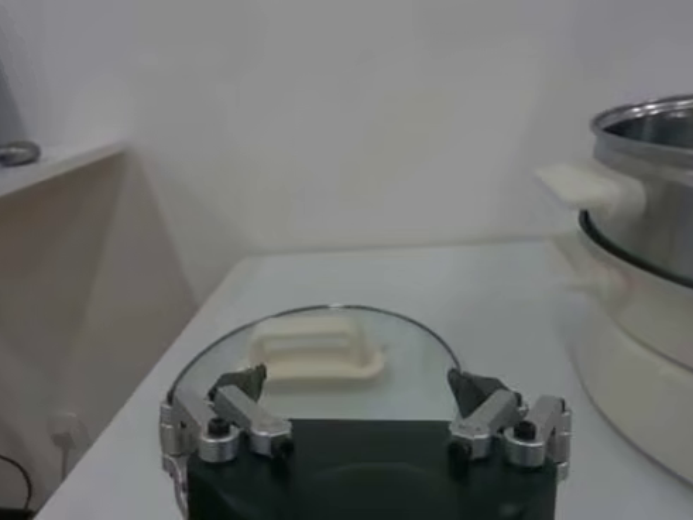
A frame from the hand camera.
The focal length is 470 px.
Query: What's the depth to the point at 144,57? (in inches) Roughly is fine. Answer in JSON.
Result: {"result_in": 26}
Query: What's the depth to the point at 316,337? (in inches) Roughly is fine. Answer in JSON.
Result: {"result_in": 16}
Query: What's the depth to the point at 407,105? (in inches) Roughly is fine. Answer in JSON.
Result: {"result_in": 25}
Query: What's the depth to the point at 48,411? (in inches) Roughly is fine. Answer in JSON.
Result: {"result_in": 39}
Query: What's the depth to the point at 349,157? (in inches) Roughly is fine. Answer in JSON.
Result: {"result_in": 27}
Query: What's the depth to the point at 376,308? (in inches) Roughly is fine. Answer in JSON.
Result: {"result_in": 22}
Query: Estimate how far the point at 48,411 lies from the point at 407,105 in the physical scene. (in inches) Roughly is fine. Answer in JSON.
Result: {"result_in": 38}
